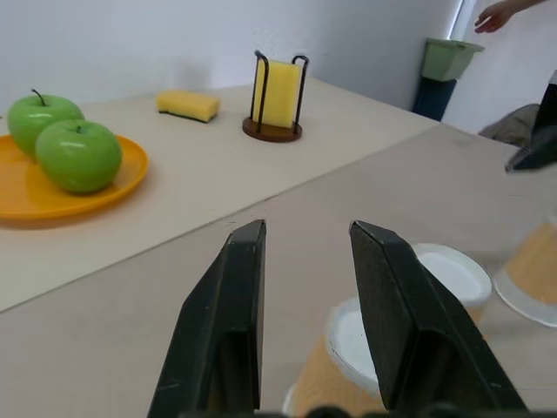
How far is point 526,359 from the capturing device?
259 millimetres

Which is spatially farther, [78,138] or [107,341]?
[78,138]

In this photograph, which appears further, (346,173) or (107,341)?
(346,173)

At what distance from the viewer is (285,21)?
83.3 centimetres

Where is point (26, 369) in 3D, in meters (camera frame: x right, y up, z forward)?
(-0.151, -0.095, 0.203)

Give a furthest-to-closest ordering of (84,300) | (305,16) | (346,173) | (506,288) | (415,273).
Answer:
(305,16) → (346,173) → (506,288) → (84,300) → (415,273)

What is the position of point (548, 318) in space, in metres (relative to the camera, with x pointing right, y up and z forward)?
(0.230, -0.091, 0.288)

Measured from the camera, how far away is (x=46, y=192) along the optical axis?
1.138 ft

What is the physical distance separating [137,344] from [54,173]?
0.637 ft

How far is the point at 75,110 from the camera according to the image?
0.386 meters

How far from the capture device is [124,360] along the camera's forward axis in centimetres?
21.7

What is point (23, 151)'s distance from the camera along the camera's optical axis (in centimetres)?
37.3

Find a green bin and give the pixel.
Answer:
[448,56]

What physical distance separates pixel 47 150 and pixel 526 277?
43.6 centimetres

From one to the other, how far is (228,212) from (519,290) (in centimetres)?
28.1

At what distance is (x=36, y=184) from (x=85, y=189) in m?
0.062

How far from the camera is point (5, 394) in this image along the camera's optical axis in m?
0.189

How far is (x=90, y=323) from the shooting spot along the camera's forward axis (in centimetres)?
23.6
